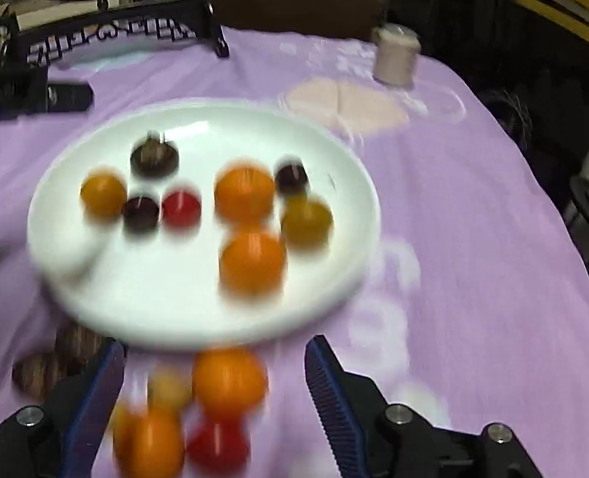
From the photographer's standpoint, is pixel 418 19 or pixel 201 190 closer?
pixel 201 190

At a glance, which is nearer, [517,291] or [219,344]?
[219,344]

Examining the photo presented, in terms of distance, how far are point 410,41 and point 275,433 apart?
523 mm

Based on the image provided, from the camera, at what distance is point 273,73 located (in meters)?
0.495

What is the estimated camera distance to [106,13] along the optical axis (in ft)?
1.506

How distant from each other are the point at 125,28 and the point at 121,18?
0.023 m

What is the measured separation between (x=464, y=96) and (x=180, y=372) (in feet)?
1.889

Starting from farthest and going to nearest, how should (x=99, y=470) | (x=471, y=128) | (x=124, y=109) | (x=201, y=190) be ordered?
(x=471, y=128), (x=124, y=109), (x=201, y=190), (x=99, y=470)

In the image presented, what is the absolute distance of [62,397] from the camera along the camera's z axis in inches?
2.85

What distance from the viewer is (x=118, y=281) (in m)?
0.215

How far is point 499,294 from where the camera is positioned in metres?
0.254

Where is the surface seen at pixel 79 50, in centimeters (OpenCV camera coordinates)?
(-34.9, -33.3, 48.9)

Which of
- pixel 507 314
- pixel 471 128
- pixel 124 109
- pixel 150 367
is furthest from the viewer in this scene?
pixel 471 128

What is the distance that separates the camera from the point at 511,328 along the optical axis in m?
0.233

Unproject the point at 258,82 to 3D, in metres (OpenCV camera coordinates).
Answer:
(-0.042, -0.213, 0.466)

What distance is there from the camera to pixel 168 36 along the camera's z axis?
0.545m

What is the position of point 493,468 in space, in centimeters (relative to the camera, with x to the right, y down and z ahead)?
(4.8, 4.9, 6.1)

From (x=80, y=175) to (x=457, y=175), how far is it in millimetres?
362

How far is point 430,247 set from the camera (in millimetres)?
279

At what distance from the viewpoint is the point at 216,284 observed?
0.227 metres

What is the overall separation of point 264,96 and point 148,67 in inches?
8.44

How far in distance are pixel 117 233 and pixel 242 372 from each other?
0.146 meters

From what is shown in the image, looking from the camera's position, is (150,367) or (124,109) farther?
(124,109)
